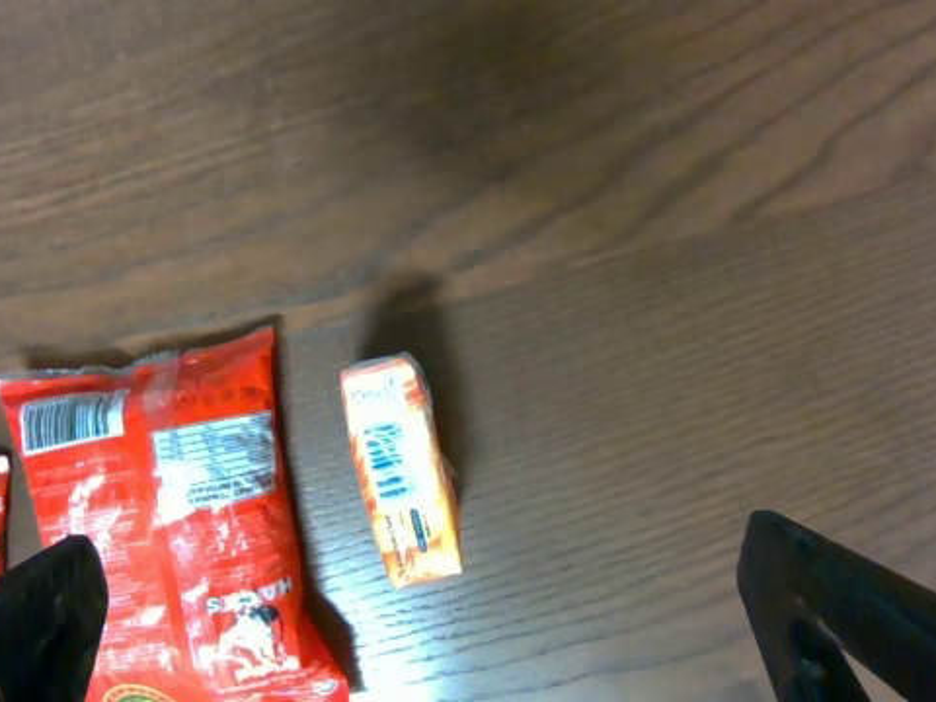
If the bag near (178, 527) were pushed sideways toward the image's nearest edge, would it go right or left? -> Left
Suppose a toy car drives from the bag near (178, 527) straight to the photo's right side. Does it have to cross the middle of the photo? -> Yes
